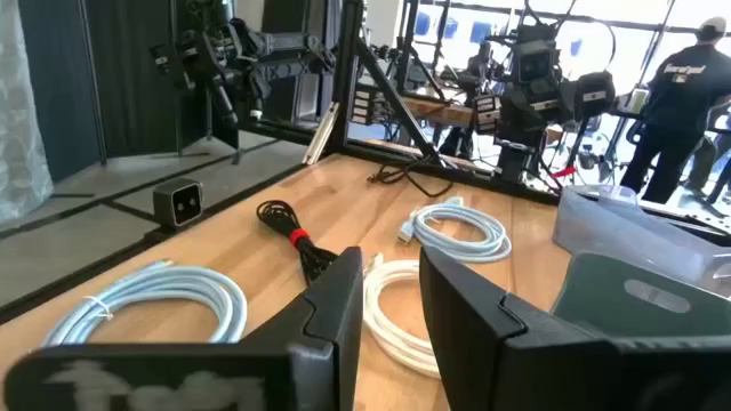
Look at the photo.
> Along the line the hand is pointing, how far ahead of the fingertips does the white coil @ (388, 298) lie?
22.0 centimetres.
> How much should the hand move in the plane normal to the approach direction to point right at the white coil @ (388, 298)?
1.5 centimetres to the right; 16.3 centimetres down.
